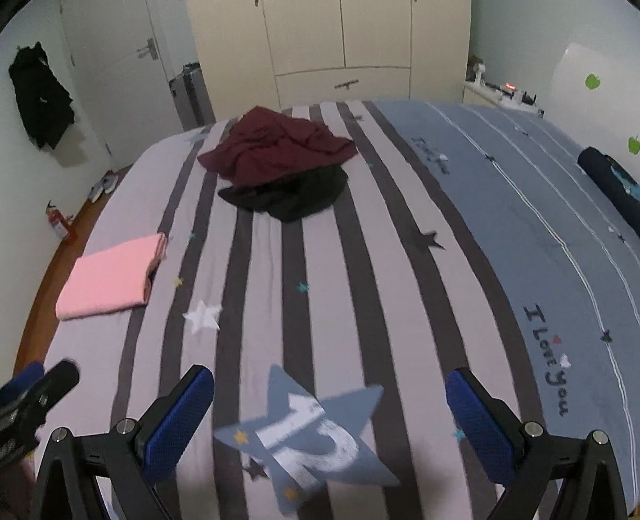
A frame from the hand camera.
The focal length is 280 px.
Say the depth of the bed at pixel (x=310, y=264). Report lengths in cm. Answer in JSON.
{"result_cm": 45.1}
The maroon garment at pixel (x=274, y=149) from the bed at pixel (x=310, y=264), distance, in cm? Answer in JSON.
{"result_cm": 32.9}
Need depth of the surface at (x=205, y=268) from the camera. Report lengths in cm. Answer in JSON.
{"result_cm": 46.8}
How far apart, point to point, are the small white star at pixel (x=202, y=316) and the surface at (x=217, y=432), in cm? Answer in JSON.
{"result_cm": 18.3}
Is the separation between the maroon garment at pixel (x=274, y=149) and the camera under 40 cm? Answer in JSON.
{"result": false}
Is it the small white star at pixel (x=202, y=316) or the surface at (x=272, y=89) that's farther from the camera? Answer in JSON.
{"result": "surface at (x=272, y=89)"}
Work out how far the surface at (x=135, y=353) is from the camera's viewpoint. Report lengths in cm. Answer in JSON.
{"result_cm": 37.1}
